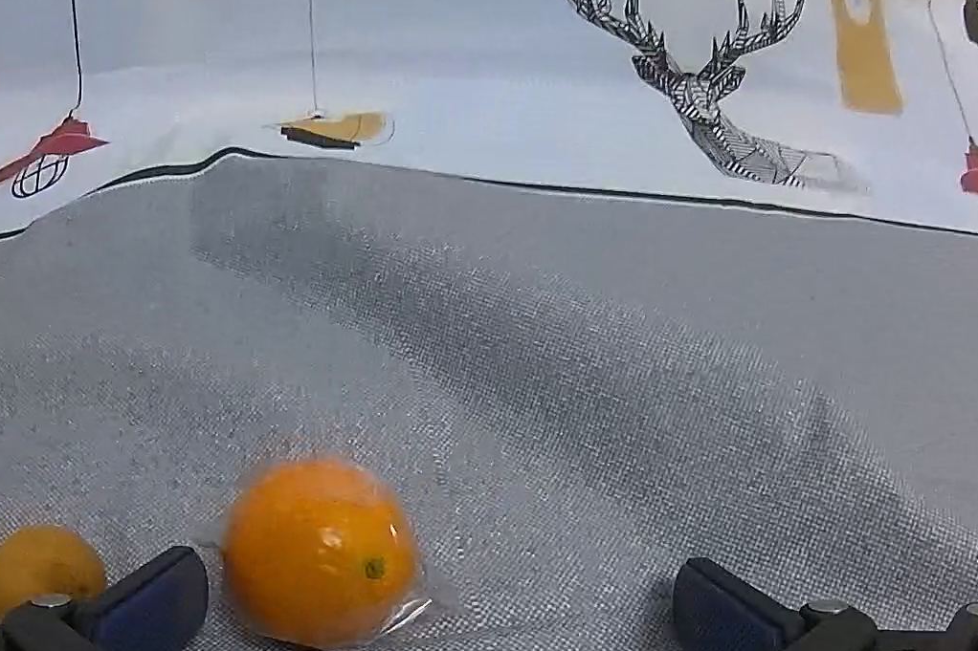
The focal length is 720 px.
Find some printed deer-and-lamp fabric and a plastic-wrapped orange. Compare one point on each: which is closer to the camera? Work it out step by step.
Printed deer-and-lamp fabric: pixel (449, 37), depth: about 36.0 cm
Plastic-wrapped orange: pixel (319, 553), depth: about 12.1 cm
Depths: 12.1 < 36.0
Closer: plastic-wrapped orange
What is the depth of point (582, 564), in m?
0.145
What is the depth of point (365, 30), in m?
0.352
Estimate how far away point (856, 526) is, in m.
0.142
